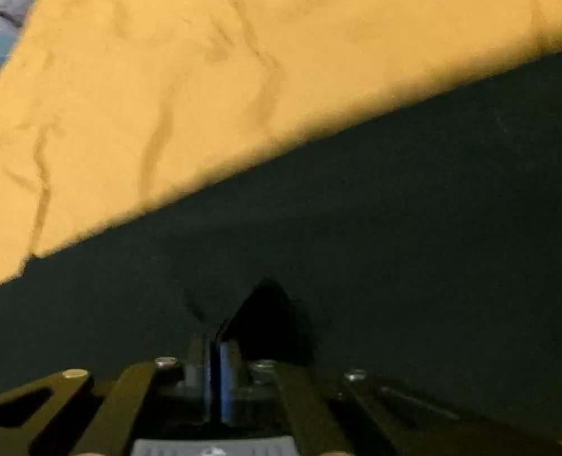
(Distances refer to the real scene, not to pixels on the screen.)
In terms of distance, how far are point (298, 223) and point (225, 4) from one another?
33.1 cm

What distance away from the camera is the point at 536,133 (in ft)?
0.601

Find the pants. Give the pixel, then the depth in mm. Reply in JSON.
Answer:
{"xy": [388, 224], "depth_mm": 207}

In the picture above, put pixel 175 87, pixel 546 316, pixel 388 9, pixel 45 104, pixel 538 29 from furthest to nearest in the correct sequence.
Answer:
pixel 45 104, pixel 175 87, pixel 388 9, pixel 538 29, pixel 546 316

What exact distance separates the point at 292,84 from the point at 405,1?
114mm

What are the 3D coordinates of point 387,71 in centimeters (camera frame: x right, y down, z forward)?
(7.5, -10.6, 26.9)

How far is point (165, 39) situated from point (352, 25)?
269 mm

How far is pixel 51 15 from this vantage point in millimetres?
835

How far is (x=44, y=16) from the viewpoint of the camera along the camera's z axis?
33.42 inches

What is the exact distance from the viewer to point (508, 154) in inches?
7.41

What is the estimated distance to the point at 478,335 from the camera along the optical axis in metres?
0.162

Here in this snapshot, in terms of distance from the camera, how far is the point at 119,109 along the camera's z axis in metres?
0.454

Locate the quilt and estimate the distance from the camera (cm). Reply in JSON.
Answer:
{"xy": [276, 5], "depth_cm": 37.5}

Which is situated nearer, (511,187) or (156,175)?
(511,187)

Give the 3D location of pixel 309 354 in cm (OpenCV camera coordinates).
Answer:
(1.4, 5.6, 18.2)

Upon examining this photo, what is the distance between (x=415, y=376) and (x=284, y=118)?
206mm

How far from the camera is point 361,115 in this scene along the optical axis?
0.852 feet

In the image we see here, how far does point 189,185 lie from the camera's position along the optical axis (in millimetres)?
333

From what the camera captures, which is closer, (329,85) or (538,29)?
(538,29)
